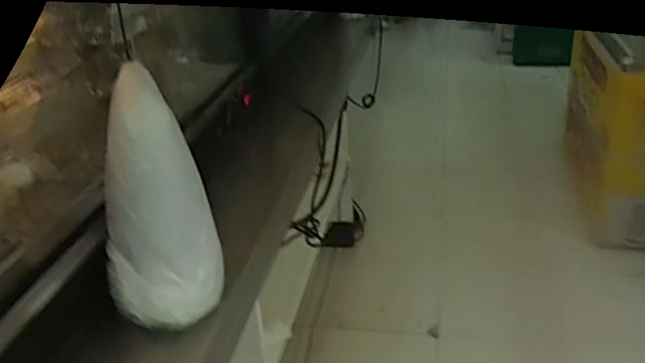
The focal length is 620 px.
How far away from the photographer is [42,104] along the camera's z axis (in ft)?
3.358

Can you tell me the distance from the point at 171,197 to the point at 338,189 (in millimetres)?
1520

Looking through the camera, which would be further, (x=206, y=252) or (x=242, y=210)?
(x=242, y=210)

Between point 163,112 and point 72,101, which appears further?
point 72,101

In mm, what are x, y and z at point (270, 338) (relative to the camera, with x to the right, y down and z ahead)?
(-120, 361, 1425)

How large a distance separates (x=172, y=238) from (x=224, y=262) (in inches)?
5.83

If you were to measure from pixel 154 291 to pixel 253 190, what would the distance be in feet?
2.239

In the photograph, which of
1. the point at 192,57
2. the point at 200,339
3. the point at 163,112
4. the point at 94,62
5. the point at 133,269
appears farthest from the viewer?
the point at 192,57

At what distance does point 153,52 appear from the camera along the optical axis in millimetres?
1710

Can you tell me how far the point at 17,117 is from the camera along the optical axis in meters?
1.044

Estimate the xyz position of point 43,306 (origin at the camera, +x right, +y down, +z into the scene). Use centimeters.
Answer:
(-34.6, 15.5, 76.9)

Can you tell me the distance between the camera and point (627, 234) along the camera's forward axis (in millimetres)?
2125

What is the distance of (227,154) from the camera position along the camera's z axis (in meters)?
1.386

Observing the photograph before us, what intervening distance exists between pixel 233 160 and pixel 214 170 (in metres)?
0.049

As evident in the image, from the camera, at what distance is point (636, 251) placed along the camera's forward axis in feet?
7.000

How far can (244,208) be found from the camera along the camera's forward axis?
1.439m

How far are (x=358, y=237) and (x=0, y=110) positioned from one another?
1.768 m

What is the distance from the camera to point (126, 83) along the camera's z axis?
725 millimetres

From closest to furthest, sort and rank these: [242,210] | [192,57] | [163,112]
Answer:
[163,112] → [242,210] → [192,57]

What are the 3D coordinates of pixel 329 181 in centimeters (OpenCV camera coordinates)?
(2.4, 0.1, 216.3)

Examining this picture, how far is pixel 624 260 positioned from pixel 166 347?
5.727 feet

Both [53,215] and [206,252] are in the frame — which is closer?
[206,252]

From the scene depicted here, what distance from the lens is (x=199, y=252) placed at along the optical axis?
0.811 meters
